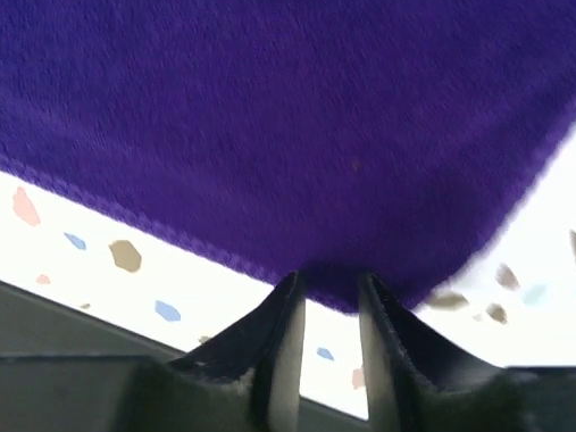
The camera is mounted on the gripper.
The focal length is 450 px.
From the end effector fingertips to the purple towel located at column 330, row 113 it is 5.6 centimetres.
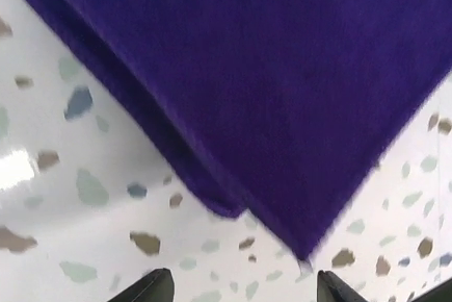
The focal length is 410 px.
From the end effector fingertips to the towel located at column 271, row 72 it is 10.2 centimetres.
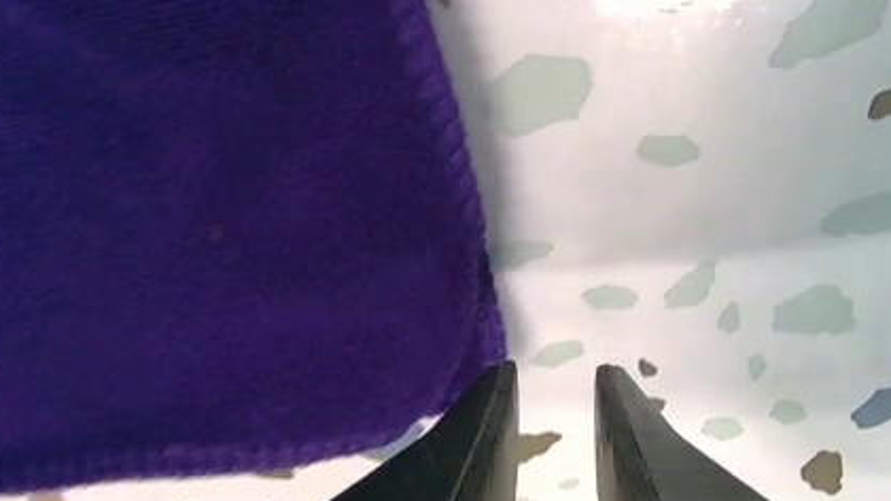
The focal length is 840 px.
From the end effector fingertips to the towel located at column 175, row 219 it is 7.4 centimetres.
